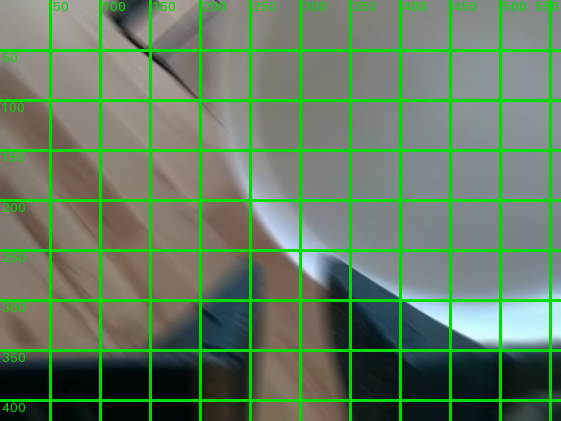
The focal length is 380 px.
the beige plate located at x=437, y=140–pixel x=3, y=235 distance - 365 mm
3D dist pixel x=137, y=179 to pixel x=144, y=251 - 62 mm
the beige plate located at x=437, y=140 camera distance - 156 mm
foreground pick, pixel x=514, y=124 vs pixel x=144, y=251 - pixel x=514, y=124
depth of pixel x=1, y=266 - 329 mm
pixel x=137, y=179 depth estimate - 319 mm
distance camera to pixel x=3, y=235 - 329 mm
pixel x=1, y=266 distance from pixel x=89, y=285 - 89 mm
